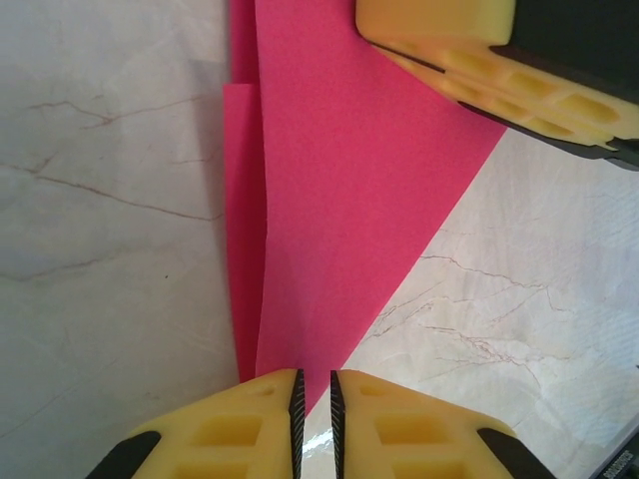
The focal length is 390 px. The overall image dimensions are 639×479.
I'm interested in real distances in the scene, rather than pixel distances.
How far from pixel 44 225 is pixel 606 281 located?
265 millimetres

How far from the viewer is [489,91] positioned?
0.284 feet

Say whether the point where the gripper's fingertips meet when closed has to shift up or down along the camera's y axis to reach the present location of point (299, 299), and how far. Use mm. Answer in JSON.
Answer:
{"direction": "up", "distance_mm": 21}

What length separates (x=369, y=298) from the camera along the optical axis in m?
0.108

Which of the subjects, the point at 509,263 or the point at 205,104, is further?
the point at 509,263

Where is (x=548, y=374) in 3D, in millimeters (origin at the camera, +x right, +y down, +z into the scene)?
(121, 69, 200)

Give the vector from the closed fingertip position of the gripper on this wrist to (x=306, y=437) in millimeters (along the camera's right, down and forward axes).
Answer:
(-3, 20, 16)

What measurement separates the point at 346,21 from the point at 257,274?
6.0 centimetres

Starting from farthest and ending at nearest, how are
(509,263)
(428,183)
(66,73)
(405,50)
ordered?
(509,263) → (428,183) → (405,50) → (66,73)

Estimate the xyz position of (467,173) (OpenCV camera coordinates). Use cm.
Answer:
(4.8, -2.1, 12.3)

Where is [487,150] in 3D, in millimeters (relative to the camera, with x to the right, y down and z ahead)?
(56, -29, 125)

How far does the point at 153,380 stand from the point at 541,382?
193 millimetres

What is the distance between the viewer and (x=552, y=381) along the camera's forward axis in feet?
0.670

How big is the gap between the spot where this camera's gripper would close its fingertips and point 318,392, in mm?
15

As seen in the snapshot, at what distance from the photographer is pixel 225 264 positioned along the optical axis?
85mm

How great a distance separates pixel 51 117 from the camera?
0.062 metres

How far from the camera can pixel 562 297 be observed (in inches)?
7.51

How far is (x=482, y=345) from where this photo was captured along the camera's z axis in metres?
0.155

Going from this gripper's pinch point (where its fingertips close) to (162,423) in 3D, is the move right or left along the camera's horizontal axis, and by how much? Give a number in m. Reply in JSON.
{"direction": "left", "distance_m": 0.026}

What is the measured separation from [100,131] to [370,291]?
2.92 inches

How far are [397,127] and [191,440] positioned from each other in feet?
0.278

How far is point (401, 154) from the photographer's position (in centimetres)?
10.5

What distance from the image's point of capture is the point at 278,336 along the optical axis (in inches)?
3.70

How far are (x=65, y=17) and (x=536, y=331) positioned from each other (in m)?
0.202

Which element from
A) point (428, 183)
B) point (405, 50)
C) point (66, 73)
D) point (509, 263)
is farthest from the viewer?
point (509, 263)

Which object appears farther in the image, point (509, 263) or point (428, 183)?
point (509, 263)

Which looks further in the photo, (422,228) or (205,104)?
(422,228)
